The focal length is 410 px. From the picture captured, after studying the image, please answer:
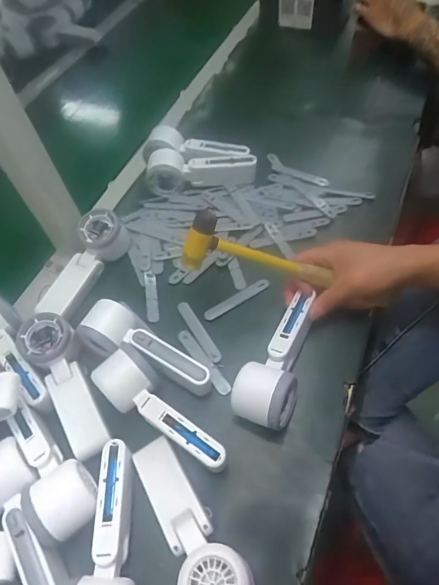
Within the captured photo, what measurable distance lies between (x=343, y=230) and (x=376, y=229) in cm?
4.8

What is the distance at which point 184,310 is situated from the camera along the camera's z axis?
515 mm

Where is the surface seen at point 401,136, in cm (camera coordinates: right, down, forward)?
(31.2, -26.7, 69.5)

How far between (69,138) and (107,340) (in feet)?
4.824

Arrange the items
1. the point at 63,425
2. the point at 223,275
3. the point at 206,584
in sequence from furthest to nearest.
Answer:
the point at 223,275
the point at 63,425
the point at 206,584

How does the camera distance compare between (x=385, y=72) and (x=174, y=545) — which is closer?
(x=174, y=545)

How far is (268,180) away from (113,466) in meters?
0.466

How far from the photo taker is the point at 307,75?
0.829 metres

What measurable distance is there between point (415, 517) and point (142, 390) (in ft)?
1.163

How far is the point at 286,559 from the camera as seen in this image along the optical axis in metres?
0.369

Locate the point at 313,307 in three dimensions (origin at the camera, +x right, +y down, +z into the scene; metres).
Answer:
(0.108, 0.017, 0.464)

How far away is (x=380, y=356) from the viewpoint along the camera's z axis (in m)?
0.553

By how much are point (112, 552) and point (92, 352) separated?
0.214 m

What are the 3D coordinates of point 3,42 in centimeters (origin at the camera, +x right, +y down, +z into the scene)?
(-48.7, -56.4, 91.5)

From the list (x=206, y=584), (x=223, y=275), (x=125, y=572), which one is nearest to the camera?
(x=206, y=584)

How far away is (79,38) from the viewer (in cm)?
94.4

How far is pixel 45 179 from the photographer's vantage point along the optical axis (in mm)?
478

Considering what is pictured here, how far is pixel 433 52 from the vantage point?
726 millimetres

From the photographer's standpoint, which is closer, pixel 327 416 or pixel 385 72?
pixel 327 416

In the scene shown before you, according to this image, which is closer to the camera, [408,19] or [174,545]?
[174,545]

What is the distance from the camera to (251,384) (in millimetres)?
420

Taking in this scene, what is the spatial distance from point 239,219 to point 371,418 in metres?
0.334

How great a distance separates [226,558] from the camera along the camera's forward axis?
1.079 feet
